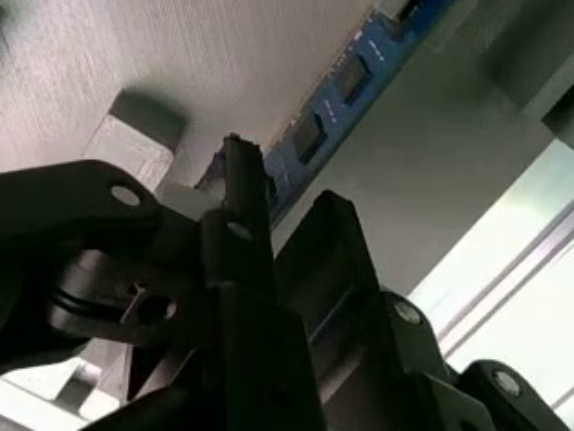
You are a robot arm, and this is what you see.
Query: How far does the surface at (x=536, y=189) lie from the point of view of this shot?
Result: Somewhere near 18.7 centimetres.
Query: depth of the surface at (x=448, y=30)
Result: Looks like 13.6 centimetres.
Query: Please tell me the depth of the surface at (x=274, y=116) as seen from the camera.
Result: The surface at (x=274, y=116) sits about 16.9 centimetres away.
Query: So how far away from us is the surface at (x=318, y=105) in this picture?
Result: Roughly 15.8 centimetres.
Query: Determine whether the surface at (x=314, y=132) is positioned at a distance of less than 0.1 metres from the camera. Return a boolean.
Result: false
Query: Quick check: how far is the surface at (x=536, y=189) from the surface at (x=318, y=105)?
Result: Roughly 6.5 centimetres.
